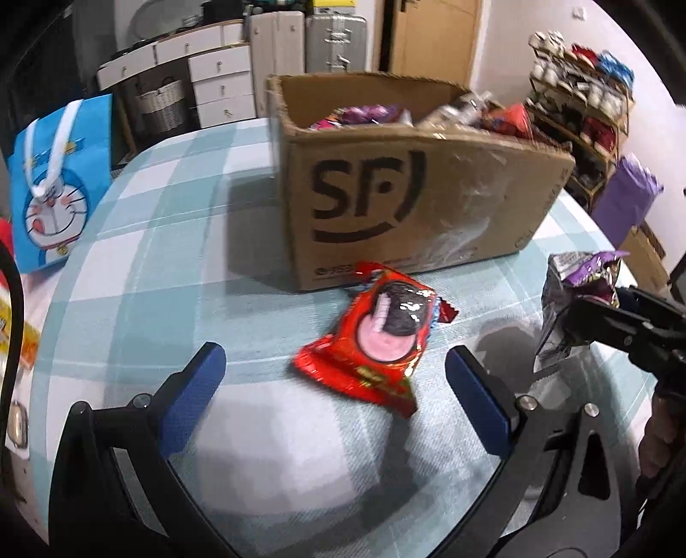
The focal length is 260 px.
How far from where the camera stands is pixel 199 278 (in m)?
0.215

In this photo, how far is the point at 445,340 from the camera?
0.617 ft

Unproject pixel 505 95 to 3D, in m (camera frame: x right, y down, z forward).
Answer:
(1.868, -1.934, 2.001)

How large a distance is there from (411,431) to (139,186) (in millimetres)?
468

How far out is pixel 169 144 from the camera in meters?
0.421

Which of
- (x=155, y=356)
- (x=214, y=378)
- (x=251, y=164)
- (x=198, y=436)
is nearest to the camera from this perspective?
(x=214, y=378)

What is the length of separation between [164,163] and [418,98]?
0.415 m

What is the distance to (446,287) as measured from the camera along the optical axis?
220 mm

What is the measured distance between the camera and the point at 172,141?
0.432m

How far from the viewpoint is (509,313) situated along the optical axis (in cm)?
20.3

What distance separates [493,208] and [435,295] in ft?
0.275

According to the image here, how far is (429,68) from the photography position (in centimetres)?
216.1

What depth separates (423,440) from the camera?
0.459ft

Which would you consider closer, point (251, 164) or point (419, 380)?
point (419, 380)

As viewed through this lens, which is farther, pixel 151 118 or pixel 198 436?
pixel 151 118

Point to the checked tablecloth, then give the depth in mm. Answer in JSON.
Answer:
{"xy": [171, 241], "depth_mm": 243}

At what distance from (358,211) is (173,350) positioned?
169 mm

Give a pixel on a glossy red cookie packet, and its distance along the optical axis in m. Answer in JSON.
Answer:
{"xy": [373, 338], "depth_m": 0.153}

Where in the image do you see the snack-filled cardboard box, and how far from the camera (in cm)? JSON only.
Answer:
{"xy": [412, 192], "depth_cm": 14.6}

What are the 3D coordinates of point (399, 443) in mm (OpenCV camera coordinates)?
(40, 110, 140)
